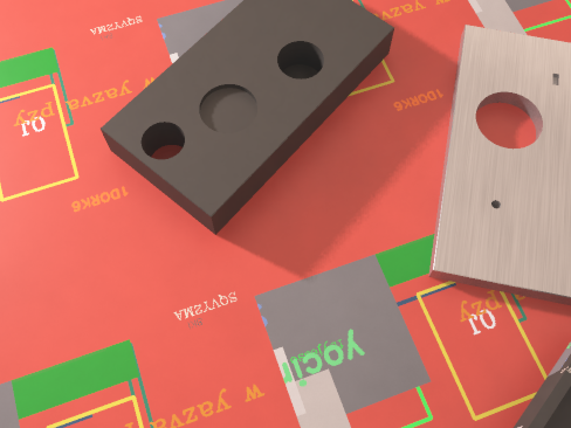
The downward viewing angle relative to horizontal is 66°.
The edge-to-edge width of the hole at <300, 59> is 32 mm.
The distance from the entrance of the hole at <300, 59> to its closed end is 26 mm.
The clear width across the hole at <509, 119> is 46 mm.
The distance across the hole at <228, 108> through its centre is 38 mm.
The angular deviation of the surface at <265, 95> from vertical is 90°.
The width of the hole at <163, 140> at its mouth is 28 mm.
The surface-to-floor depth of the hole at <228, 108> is 4 mm.
